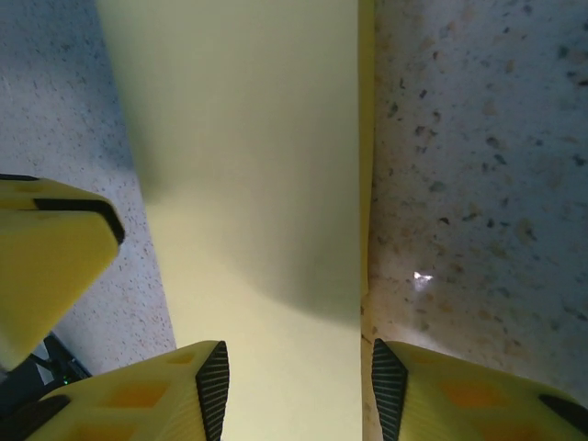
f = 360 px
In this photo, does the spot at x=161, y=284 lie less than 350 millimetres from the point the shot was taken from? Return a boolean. True
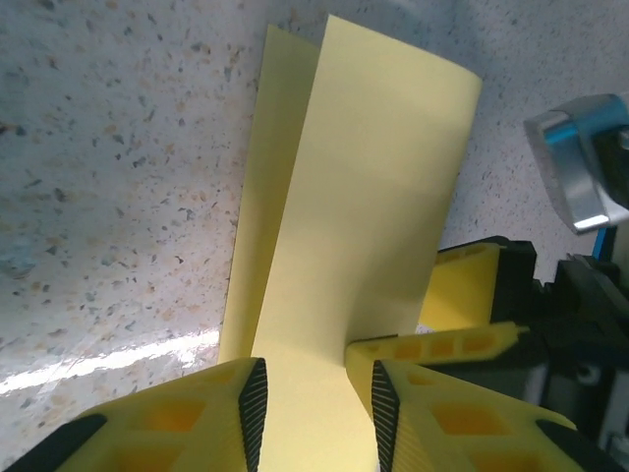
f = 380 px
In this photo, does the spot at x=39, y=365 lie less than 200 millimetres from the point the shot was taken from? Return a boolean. True
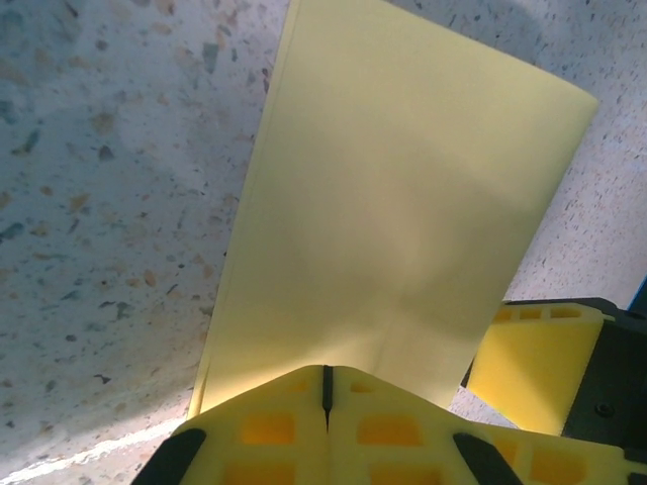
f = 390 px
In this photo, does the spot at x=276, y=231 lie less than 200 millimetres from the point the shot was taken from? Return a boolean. True
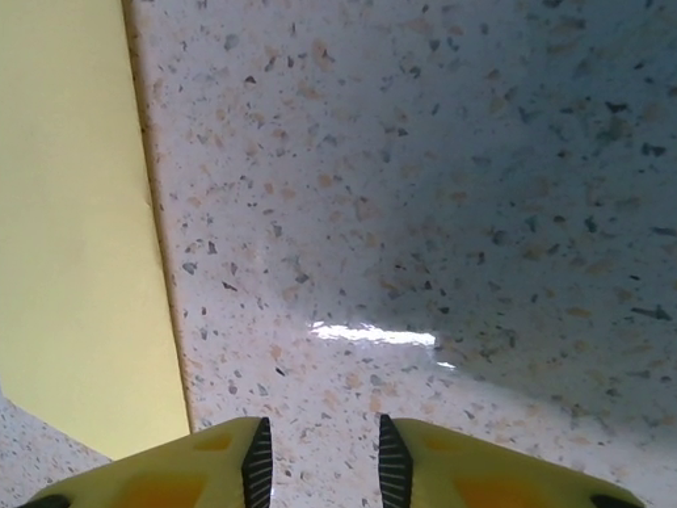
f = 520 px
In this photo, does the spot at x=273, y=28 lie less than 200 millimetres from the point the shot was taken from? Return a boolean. True
